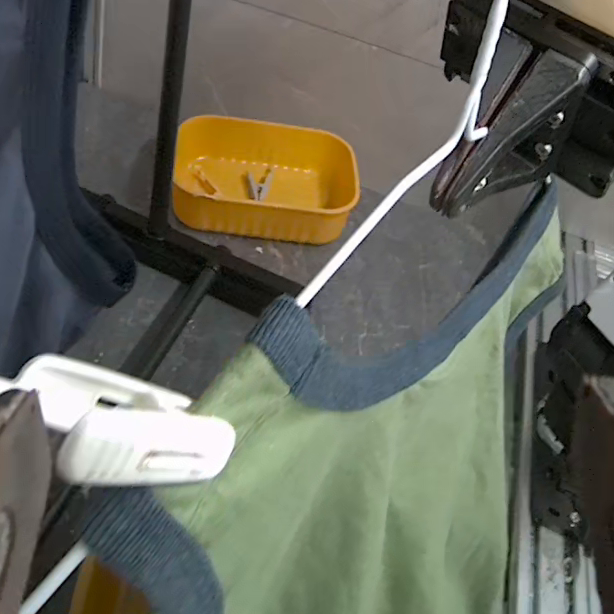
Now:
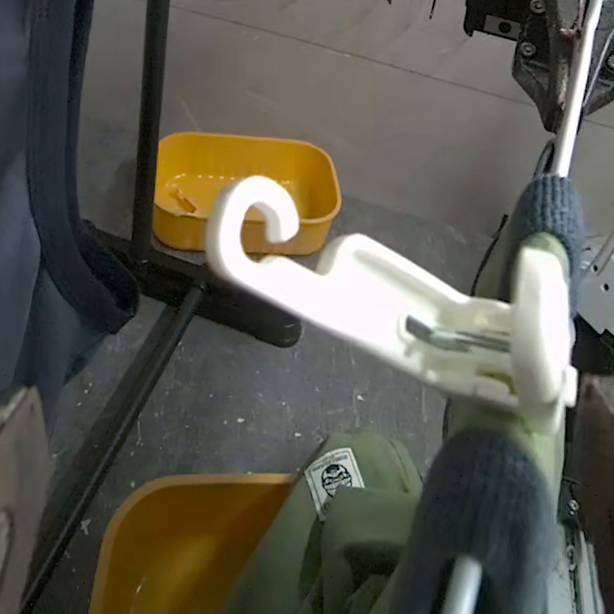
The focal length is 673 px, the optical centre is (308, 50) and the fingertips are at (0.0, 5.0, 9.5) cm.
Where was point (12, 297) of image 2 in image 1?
[7, 265]
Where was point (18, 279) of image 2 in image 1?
[13, 248]
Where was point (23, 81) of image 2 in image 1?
[20, 56]
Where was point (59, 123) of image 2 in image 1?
[55, 100]
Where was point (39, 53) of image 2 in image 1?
[36, 30]
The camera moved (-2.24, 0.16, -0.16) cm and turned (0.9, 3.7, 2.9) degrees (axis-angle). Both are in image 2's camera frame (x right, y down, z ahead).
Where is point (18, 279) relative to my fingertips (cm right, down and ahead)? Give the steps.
Match in image 1: (13, 248)
Lens distortion: small
Without the rotation = (13, 248) rotated by (-0.9, -3.7, -2.9) degrees = (-31, 282)
Disparity in x = -31 - 18 = -49 px
Pixels from centre = -31 - 308 = -339 px
Depth = (focal length * move right - pixels from centre * move ahead) / disparity = (673 * (-2.24) - (-339) * (-0.16)) / (-49) = (-1507.52 - 54.24) / (-49) = -1561.76 / (-49) = 31.9 cm
Right of the camera ~ -13.7 cm
Down from the camera ~ 10.2 cm
From the fingertips = (right, down, depth) - fingertips = (-13.7, 10.2, 31.9) - (0.0, 5.0, 9.5) = (-13.7, 5.2, 22.4) cm
Between the fingers? no
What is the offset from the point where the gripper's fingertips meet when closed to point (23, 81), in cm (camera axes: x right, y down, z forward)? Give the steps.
Match in image 1: (20, 56)
Lens distortion: small
Without the rotation = (20, 56) rotated by (-0.9, -3.7, -2.9) degrees = (-32, 83)
Disparity in x = -32 - 23 = -55 px
Pixels from centre = -32 - 308 = -340 px
Depth = (focal length * move right - pixels from centre * move ahead) / disparity = (673 * (-2.24) - (-340) * (-0.16)) / (-55) = (-1507.52 - 54.4) / (-55) = -1561.92 / (-55) = 28.4 cm
Right of the camera = (x - centre x) * depth / focal length = (23 - 308) * 28.4 / 673 = -12.0 cm
Down from the camera = (y - centre y) * depth / focal length = (81 - 50) * 28.4 / 673 = 1.3 cm
From the fingertips = (right, down, depth) - fingertips = (-12.0, 1.3, 28.4) - (0.0, 5.0, 9.5) = (-12.0, -3.7, 18.9) cm
Between the fingers? no
